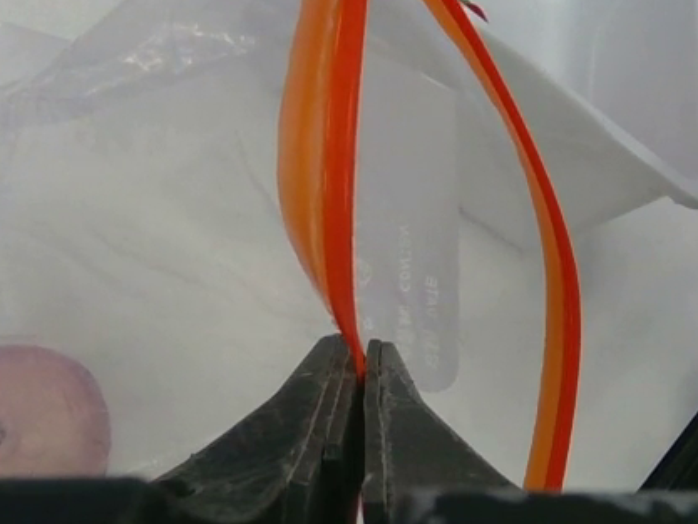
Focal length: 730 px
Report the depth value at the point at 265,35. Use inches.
16.6 in from the camera.
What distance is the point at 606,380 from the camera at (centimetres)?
53.9 cm.
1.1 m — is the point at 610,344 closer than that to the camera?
yep
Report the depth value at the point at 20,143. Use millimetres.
Around 370 mm.
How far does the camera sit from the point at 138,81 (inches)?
The depth is 15.8 in.
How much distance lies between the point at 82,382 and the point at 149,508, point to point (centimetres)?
That's roughly 32.1 cm.
